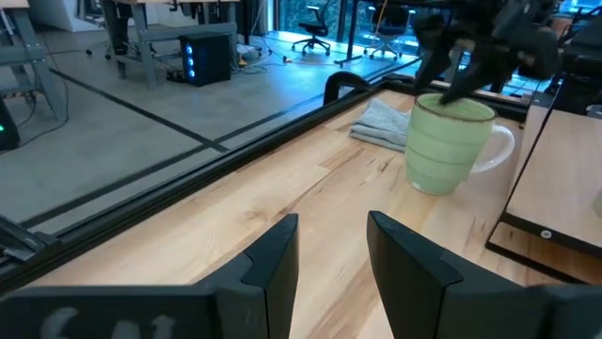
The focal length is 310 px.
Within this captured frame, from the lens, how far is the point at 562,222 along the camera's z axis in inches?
10.59

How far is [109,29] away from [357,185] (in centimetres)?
384.9

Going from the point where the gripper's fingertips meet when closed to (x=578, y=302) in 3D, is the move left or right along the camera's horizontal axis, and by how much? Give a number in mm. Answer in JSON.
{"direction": "right", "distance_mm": 21}

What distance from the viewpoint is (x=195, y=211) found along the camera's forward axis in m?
0.323

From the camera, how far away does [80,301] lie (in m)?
0.035

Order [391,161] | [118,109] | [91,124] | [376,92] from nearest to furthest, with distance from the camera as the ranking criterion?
1. [391,161]
2. [376,92]
3. [91,124]
4. [118,109]

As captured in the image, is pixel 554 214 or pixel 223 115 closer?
pixel 554 214

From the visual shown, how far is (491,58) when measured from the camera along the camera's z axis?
33.3 centimetres

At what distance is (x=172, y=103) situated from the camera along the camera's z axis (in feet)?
9.529

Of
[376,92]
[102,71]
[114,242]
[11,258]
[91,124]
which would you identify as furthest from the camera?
[102,71]

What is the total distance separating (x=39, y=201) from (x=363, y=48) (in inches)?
186.14

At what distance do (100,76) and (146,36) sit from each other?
0.929m

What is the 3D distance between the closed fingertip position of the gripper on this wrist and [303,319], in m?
0.148

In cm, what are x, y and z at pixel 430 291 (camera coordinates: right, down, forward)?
(2.6, 2.5, 6.3)

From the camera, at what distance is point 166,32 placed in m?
3.123

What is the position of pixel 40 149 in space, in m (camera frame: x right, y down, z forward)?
(-1.792, -0.159, 2.049)

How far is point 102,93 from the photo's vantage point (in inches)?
118.39

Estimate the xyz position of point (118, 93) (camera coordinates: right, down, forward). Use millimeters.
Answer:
(-1860, -792, 3032)

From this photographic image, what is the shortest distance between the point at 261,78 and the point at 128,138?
1944mm

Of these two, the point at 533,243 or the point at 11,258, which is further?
the point at 533,243

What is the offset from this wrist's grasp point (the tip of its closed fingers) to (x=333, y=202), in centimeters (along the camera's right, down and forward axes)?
(2.4, 1.6, 24.1)

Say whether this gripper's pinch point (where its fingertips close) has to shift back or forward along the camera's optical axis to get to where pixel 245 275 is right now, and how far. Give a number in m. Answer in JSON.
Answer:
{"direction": "back", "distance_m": 0.047}

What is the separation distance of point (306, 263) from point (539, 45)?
1.011ft

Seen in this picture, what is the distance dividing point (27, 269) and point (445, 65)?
495mm

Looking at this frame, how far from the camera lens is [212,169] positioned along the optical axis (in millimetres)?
372

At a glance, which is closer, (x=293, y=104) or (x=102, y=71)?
(x=293, y=104)

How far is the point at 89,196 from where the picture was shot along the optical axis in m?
1.662
